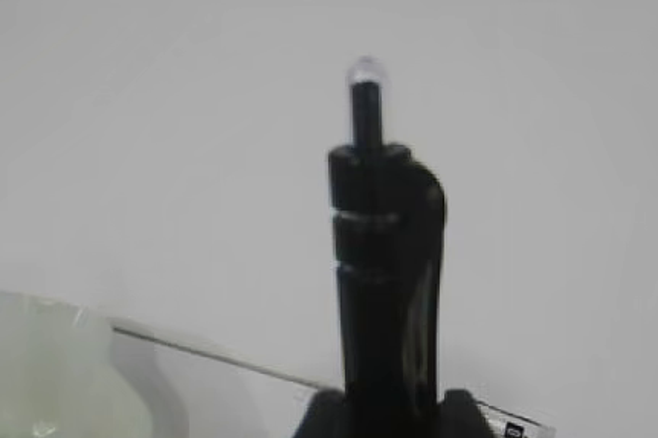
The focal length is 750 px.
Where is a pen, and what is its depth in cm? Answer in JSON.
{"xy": [385, 269], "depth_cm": 10.1}
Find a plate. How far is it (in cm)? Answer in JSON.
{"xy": [48, 376], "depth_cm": 37.7}
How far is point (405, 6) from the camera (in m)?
0.67
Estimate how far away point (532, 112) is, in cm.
52.9
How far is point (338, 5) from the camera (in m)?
0.68
